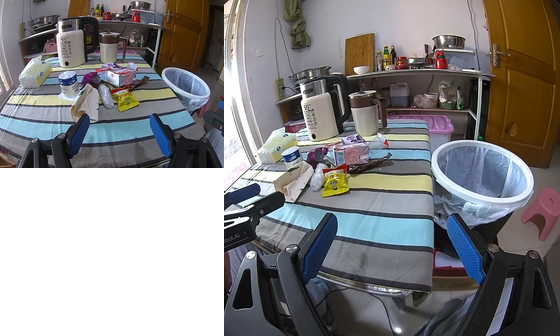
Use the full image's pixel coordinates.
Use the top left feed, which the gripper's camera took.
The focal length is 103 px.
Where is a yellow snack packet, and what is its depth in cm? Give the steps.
Position in the image: (126, 100)
Opposite edges: (122, 89), (130, 108)
Apparent size = sqrt((130 - 122)^2 + (108 - 89)^2) = 21 px
Actual size ≈ 4.8 cm
Depth = focal length * actual size / apparent size = 103 * 4.8 / 21 = 23.5 cm
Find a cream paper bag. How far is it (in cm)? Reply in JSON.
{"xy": [86, 102], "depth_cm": 22.0}
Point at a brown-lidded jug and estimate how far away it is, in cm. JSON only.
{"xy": [109, 49], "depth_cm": 40.3}
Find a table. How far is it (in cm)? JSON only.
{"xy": [46, 121], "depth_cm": 18.0}
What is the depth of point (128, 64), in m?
0.37
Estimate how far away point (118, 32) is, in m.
1.31
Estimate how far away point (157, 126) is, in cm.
9.0
